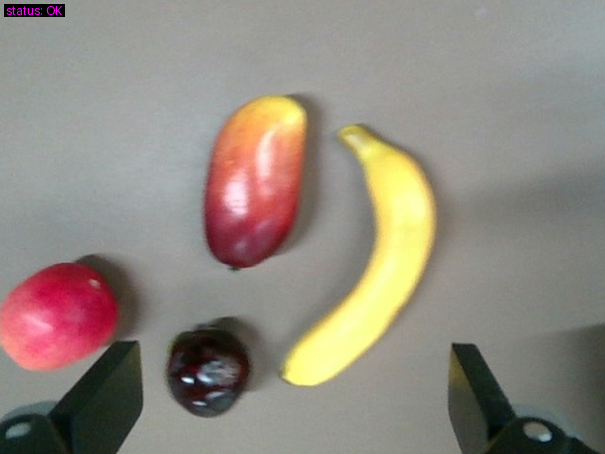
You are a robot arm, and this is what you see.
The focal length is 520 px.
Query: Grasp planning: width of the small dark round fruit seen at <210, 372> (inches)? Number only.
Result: 2.3
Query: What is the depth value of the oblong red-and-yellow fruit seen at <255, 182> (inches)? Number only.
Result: 13.2
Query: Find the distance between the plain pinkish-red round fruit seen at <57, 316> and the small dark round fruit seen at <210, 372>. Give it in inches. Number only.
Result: 4.5
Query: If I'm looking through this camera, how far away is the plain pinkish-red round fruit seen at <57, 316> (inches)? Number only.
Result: 14.4
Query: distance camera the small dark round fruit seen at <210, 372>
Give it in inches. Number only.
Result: 14.3
